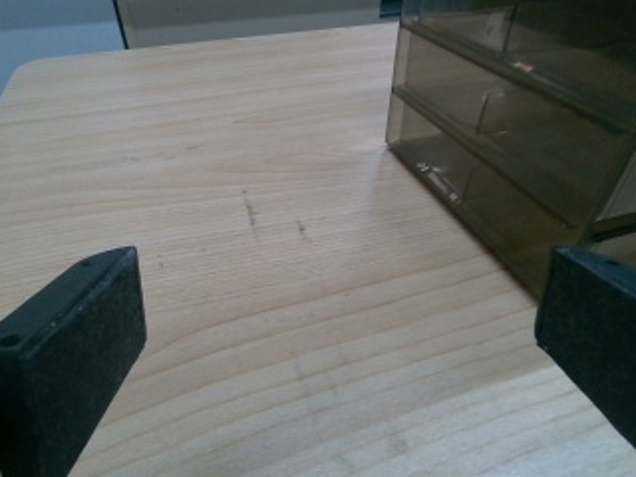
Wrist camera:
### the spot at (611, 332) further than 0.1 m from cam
no

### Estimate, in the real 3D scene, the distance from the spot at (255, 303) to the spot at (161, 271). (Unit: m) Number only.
0.043

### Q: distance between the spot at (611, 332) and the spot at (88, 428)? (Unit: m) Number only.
0.090

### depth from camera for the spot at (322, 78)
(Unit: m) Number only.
0.339

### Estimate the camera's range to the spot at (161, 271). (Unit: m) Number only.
0.173

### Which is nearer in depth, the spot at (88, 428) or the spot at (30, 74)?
spot at (88, 428)

